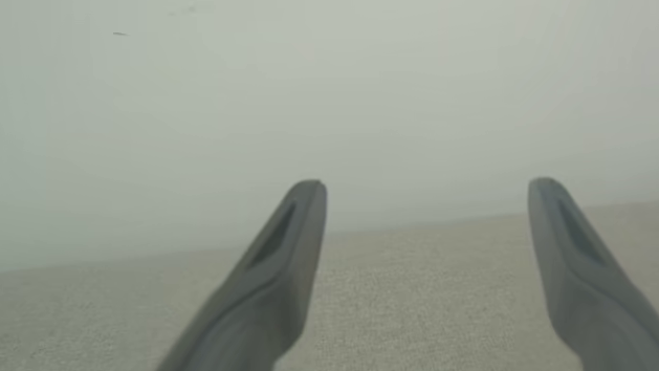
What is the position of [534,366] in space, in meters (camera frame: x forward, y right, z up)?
(0.296, 0.122, -0.109)

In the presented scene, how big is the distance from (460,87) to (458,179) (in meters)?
0.125

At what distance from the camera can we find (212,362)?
7.6 centimetres

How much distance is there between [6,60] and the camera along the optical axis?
588 millimetres

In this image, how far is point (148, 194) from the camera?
25.75 inches

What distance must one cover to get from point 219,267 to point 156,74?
0.824 feet

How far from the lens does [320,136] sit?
0.633 meters

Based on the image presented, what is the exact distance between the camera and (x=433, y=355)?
31.6cm

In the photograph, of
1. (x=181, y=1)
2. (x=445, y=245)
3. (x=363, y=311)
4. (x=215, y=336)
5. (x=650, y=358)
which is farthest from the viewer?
(x=181, y=1)

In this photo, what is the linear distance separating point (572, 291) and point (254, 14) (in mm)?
553

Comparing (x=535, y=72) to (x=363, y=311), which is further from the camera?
(x=535, y=72)

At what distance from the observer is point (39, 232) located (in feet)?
2.194

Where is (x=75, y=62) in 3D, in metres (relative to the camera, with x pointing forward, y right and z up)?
(0.591, -0.256, 0.129)

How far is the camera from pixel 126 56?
0.589 m

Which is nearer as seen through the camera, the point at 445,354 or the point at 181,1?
the point at 445,354

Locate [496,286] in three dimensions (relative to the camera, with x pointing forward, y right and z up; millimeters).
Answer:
(374, 123, -76)

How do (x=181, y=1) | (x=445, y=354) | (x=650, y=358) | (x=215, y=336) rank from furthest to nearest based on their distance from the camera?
(x=181, y=1) > (x=445, y=354) > (x=215, y=336) > (x=650, y=358)

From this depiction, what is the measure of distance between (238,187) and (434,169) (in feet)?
0.787

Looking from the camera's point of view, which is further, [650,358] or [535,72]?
[535,72]

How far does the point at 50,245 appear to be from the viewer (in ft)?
2.216

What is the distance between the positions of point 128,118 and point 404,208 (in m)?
0.335

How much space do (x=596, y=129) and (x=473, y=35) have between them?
9.02 inches

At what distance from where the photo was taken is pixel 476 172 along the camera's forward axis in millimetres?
664
